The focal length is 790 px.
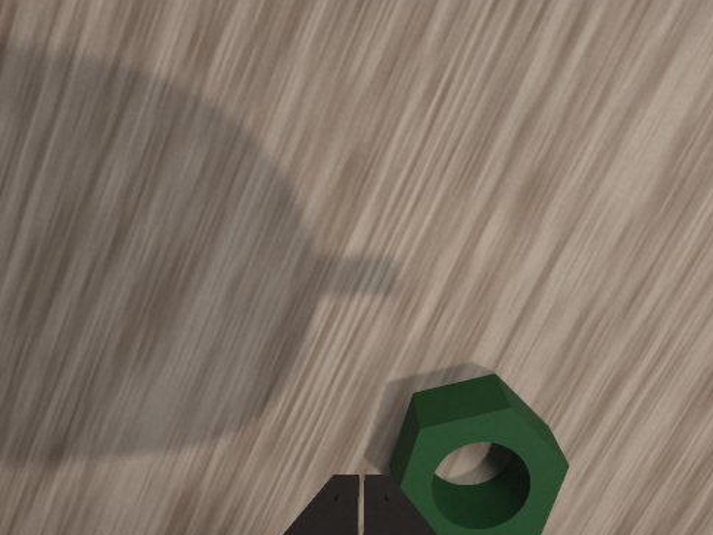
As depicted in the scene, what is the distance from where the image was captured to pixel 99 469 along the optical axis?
212mm

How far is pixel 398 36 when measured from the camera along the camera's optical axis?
18.2 centimetres

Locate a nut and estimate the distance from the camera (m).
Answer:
[494, 500], 0.205 m

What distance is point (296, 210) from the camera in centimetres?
19.3

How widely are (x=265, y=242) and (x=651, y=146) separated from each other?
9.6 centimetres

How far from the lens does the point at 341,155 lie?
18.9 cm

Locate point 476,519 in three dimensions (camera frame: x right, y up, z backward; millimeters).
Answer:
(31, -64, -199)

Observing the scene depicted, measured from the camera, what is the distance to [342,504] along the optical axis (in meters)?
0.121

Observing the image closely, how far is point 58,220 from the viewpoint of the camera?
0.193 meters

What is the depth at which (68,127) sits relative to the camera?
18.7 cm

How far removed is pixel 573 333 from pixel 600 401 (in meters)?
0.021

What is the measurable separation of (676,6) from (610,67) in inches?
0.76

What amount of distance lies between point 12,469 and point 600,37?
0.185 meters

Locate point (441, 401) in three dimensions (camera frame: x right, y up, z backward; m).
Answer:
(0.021, -0.034, -0.198)

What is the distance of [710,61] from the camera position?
184 millimetres
